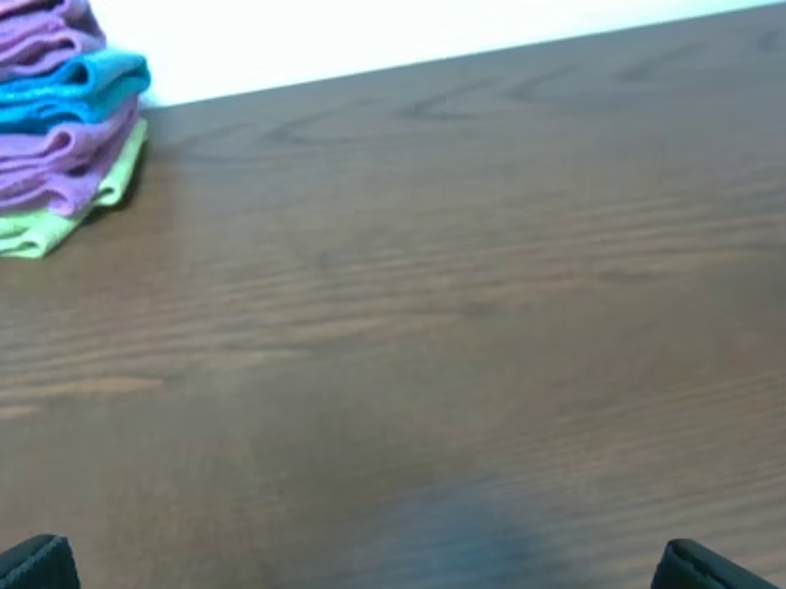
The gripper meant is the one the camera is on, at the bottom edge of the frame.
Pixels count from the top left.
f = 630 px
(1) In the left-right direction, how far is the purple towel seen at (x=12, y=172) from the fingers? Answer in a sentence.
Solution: The left/right displacement of the purple towel seen at (x=12, y=172) relative to the tool tip is 221 millimetres to the left.
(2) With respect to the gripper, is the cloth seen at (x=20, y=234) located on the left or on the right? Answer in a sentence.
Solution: To bring the tool in line with the cloth seen at (x=20, y=234), nudge it left.
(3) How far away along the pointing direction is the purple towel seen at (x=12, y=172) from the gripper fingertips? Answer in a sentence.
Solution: For the fingertips to be even with the purple towel seen at (x=12, y=172), the arm must advance 335 millimetres.
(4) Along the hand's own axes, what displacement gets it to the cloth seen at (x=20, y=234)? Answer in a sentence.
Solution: It's 222 millimetres to the left, 41 millimetres down and 330 millimetres forward.
